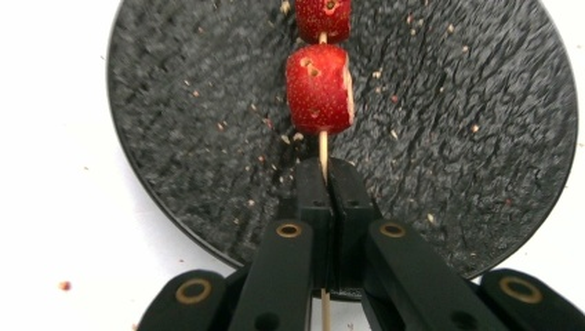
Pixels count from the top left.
The thin wooden skewer seen at (322, 148) and the dark round plate seen at (469, 138) are 3.2 inches apart.
From the look of it, the surface at (375, 195) is 5.0 inches from the camera.
The distance from the camera to the dark round plate seen at (469, 138) exceeds that to the surface at (167, 208) by 1.2 inches.
